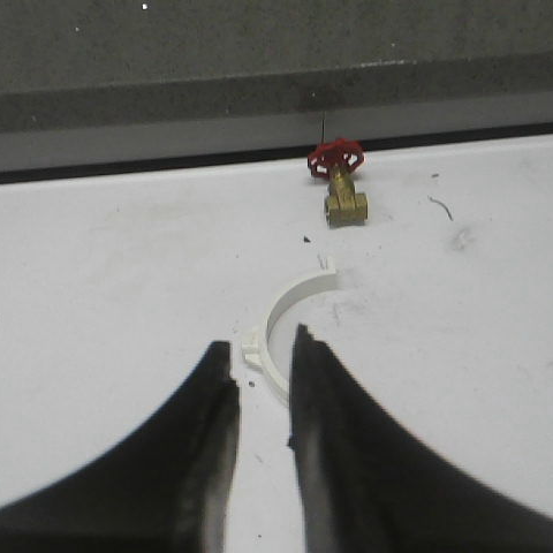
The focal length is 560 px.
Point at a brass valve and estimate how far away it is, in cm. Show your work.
Pixel: (338, 158)
Edge pixels: (334, 142), (340, 225)
Size in pixels = √((340 - 334)² + (225 - 142)²) = 83 px
Real size ≈ 7.3 cm
Distance = focal length × real size / size in pixels = 560 × 7.3 / 83 = 49.3 cm
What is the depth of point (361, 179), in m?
0.526
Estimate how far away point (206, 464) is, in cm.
8.2
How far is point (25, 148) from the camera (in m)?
0.520
